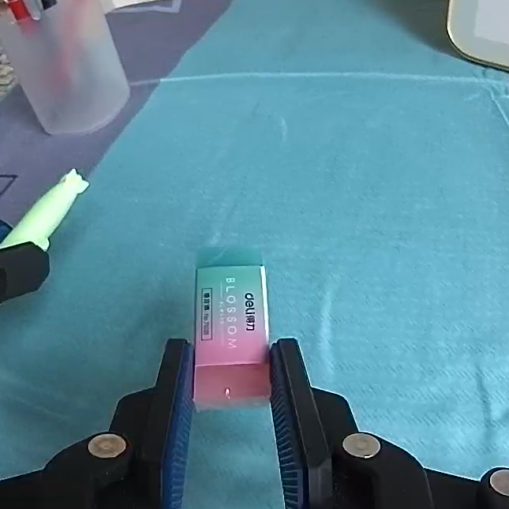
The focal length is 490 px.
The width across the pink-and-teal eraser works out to 1.9 centimeters.
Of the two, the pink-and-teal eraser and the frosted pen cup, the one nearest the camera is the pink-and-teal eraser.
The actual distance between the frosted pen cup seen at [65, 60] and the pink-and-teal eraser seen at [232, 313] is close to 23.6 centimeters.
